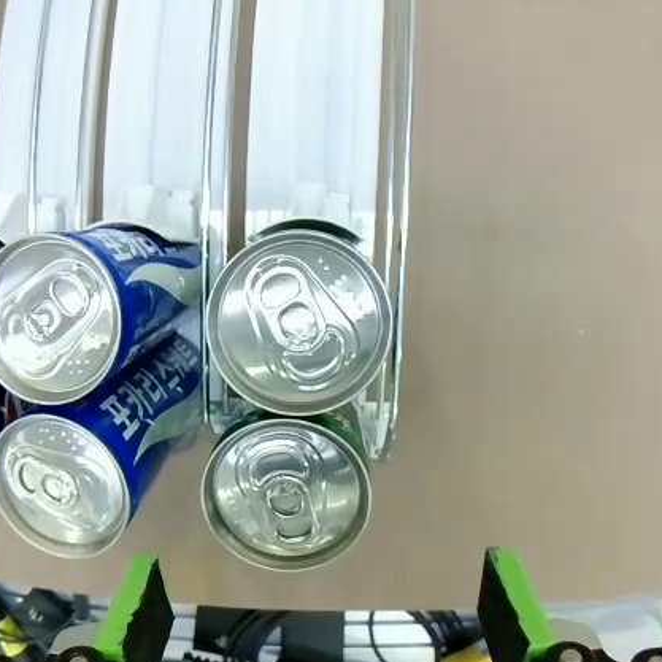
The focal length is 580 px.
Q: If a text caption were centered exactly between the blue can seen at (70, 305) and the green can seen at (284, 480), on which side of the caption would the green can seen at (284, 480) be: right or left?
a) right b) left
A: a
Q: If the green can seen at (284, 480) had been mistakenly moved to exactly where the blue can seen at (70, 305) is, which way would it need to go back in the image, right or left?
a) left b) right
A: b
